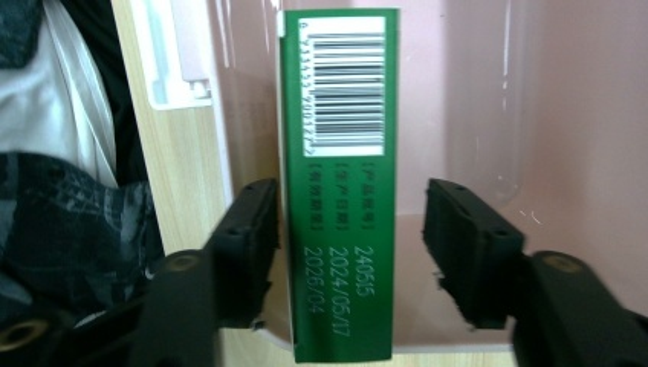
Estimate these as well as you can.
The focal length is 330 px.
Need to know the nearer one: the green carton near (341,98) or the box near (474,92).
The green carton
Need to know the nearer one: the point at (237,72) or the point at (563,175).
The point at (237,72)
Need to know the nearer one: the point at (612,159) or the point at (127,198).
The point at (612,159)
Need to know the nearer one: the point at (165,202) or the point at (298,172).
The point at (298,172)
What's the z-distance of the point at (500,234) from the camera in mm?
71 mm
In three-dimensional space, how far apart are the point at (612,159) and the box near (474,92) in mm?
80 mm
